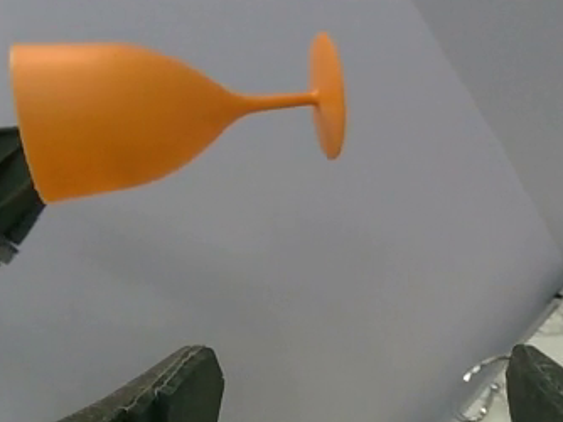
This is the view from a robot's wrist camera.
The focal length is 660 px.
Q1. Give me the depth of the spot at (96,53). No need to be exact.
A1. The depth is 37 centimetres.

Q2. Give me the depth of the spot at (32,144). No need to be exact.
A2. The depth is 35 centimetres.

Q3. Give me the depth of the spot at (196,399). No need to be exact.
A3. The depth is 13 centimetres.

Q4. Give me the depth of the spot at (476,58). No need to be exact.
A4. The depth is 79 centimetres.

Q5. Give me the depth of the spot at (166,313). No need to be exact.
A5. The depth is 71 centimetres.

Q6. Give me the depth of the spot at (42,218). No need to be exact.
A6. The depth is 66 centimetres.

